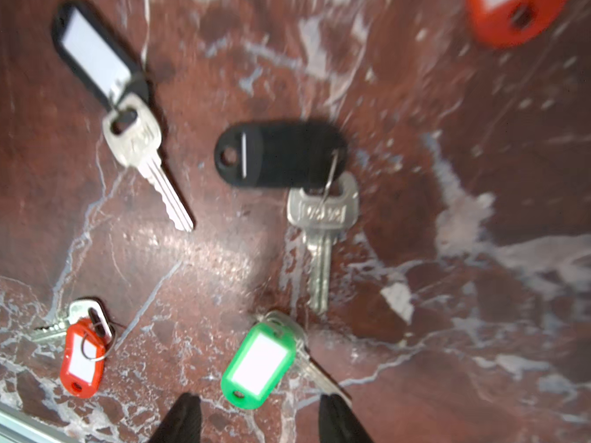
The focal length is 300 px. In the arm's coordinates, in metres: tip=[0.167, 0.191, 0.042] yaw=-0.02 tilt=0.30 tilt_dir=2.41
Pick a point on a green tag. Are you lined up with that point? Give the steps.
Green tag: pixel (263, 359)
Where the gripper would land: (273, 358)
Error right in the image ~ -0.003 m
Error up in the image ~ -0.001 m
Image right, in the arm's axes = (cos(yaw), sin(yaw)) = (cos(-0.02), sin(-0.02)) = (1.000, -0.020)
Image up, in the arm's axes = (-sin(yaw), cos(yaw)) = (0.020, 1.000)
Move = error right * image right + error up * image up = -0.003 * (1.000, -0.020) + (-0.001) * (0.020, 1.000) = (-0.003, -0.001) m
Goal = tip + move = (0.167, 0.191) + (-0.003, -0.001) = (0.164, 0.190) m
Distance to move = sqrt((-0.003)**2 + (-0.001)**2) = 0.003 m
Lined up (within 0.02 m)? 0.003 < 0.02, so yes
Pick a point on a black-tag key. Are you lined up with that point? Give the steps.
Black-tag key: pixel (284, 153)
Where the gripper would land: (273, 358)
Error right in the image ~ 0.002 m
Error up in the image ~ 0.072 m
Image right, in the arm's axes = (cos(yaw), sin(yaw)) = (cos(-0.02), sin(-0.02)) = (1.000, -0.020)
Image up, in the arm's axes = (-sin(yaw), cos(yaw)) = (0.020, 1.000)
Move = error right * image right + error up * image up = 0.002 * (1.000, -0.020) + 0.072 * (0.020, 1.000) = (0.003, 0.072) m
Goal = tip + move = (0.167, 0.191) + (0.003, 0.072) = (0.170, 0.263) m
Distance to move = sqrt(0.003**2 + 0.072**2) = 0.072 m
Lined up (within 0.02 m)? 0.072 >= 0.02, so no
